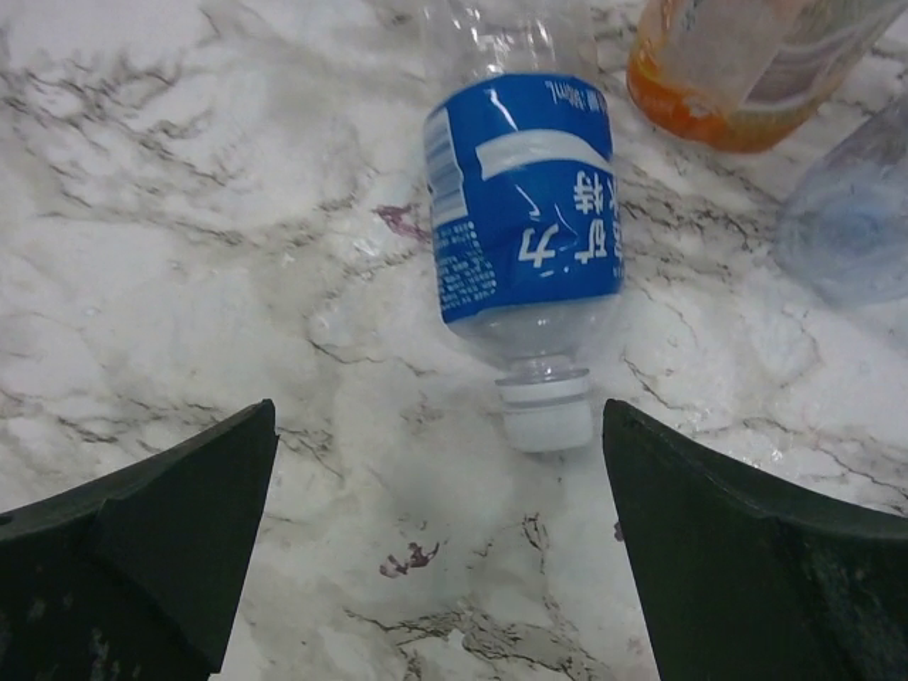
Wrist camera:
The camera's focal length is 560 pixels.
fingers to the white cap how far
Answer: ~1.9 inches
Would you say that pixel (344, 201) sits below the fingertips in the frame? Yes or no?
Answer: no
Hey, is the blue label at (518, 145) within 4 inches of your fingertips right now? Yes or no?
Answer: yes
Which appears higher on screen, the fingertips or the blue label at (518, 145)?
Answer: the blue label at (518, 145)
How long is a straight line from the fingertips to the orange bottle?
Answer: ~5.1 inches
